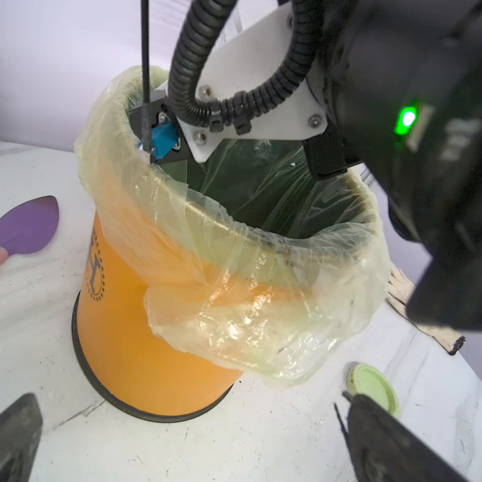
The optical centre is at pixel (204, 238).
Q: What are the components, in cm, of the vector that starts at the fingertips and ends at the purple trowel? Use camera axes x right, y down, z forward.
A: -24.1, -6.4, 33.1
